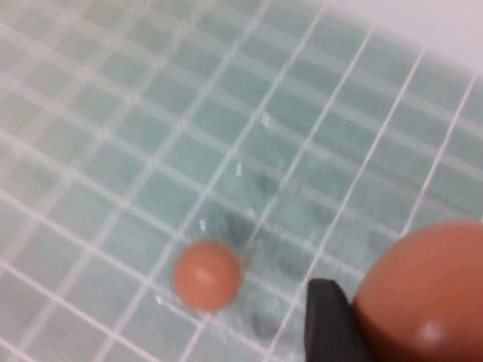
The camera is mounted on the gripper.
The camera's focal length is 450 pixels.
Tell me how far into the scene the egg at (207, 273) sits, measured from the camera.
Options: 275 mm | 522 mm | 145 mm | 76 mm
275 mm

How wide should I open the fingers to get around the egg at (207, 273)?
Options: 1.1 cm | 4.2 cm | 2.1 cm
4.2 cm

